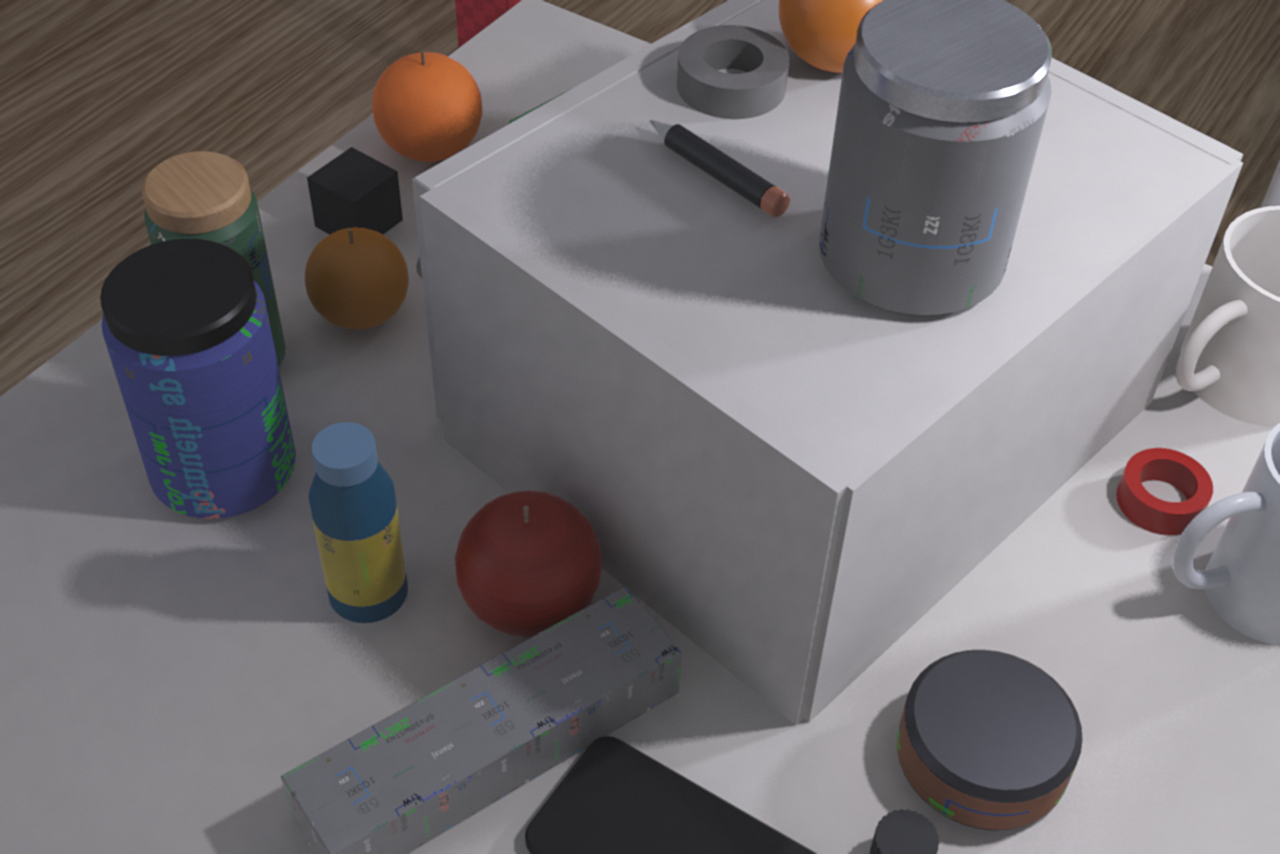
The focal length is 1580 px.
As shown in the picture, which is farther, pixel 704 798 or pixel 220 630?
pixel 220 630

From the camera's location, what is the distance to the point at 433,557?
85.9 centimetres

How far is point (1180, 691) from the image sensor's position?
0.812m

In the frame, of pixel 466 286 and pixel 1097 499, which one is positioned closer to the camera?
pixel 466 286

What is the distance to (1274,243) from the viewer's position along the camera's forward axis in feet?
3.117

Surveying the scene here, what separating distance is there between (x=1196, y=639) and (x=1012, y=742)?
0.492ft

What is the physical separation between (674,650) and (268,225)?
17.52 inches

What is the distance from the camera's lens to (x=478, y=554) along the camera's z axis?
786mm

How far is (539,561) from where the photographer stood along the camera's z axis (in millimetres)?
779

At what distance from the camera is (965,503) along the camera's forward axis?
78.7 cm

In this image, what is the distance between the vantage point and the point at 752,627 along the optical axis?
0.772 metres

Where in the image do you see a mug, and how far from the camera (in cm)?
(1242,551), 81.2 cm

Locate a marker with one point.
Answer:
(723, 168)

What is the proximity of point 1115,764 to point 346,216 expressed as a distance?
1.861 feet

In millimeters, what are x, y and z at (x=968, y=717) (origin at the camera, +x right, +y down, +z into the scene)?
(157, 139, 758)

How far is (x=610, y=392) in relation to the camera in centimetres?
75.1

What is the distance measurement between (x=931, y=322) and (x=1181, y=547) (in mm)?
189

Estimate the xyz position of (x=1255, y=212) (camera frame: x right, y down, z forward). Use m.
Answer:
(0.361, -0.126, 0.928)

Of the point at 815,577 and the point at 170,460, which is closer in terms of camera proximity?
the point at 815,577
